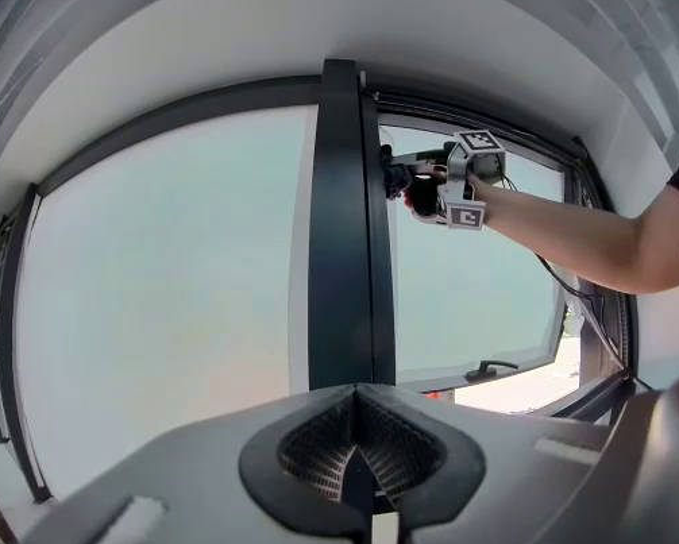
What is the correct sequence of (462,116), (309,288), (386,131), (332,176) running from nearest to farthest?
(309,288) < (332,176) < (462,116) < (386,131)

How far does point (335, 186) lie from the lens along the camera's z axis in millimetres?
282

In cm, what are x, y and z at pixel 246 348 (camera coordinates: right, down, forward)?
(-20.4, 16.3, 40.6)

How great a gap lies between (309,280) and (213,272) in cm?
30.3

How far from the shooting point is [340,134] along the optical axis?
12.17 inches

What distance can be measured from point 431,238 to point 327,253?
0.382m

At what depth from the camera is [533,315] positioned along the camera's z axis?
1.756ft

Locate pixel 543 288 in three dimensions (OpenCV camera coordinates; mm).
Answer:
(730, 45, 529)

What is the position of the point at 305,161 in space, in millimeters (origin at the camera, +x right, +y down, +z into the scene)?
(-81, -260, 451)

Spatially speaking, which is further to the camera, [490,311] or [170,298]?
[490,311]

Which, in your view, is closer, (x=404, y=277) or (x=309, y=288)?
(x=309, y=288)

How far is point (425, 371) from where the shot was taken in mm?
548

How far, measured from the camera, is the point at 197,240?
435mm

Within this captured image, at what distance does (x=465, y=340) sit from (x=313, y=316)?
542 millimetres

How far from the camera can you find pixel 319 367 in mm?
225

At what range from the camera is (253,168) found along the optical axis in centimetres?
45.3

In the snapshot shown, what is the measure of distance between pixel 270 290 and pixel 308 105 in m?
0.485

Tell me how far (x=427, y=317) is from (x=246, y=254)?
0.495 metres

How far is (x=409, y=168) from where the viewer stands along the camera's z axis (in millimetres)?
311

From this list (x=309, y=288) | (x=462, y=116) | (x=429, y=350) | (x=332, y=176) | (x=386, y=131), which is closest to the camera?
(x=309, y=288)

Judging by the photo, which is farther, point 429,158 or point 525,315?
point 525,315

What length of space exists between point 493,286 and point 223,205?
0.780 m

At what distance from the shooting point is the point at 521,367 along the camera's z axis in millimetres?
515
